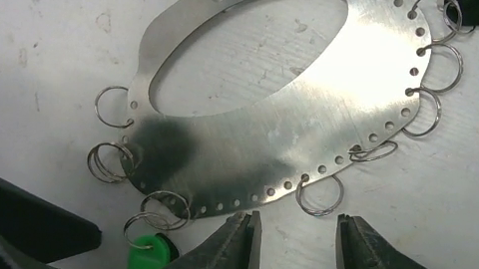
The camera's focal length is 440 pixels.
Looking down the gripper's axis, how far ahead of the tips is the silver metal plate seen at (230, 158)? About 6.7 cm, forward only.
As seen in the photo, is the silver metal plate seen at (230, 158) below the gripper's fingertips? No.
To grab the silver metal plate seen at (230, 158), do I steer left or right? Left, judging by the image.
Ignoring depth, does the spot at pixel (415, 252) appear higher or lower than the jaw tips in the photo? The spot at pixel (415, 252) is lower in the photo.
